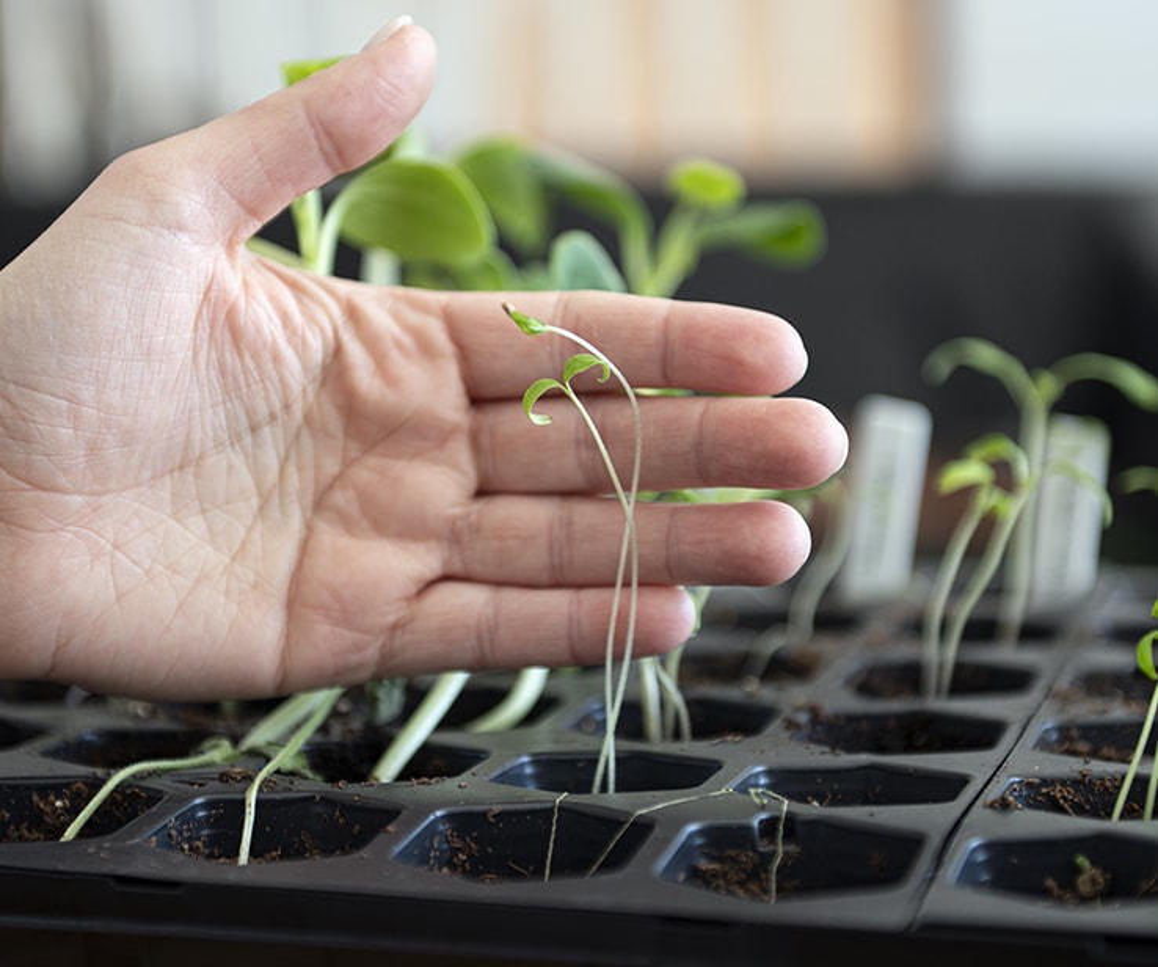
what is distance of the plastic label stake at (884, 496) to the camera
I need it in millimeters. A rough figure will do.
587
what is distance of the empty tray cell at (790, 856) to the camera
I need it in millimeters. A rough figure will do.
394
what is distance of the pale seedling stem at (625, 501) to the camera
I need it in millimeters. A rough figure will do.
429
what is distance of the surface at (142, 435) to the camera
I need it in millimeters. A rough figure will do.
450
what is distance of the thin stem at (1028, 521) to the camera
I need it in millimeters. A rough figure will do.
556
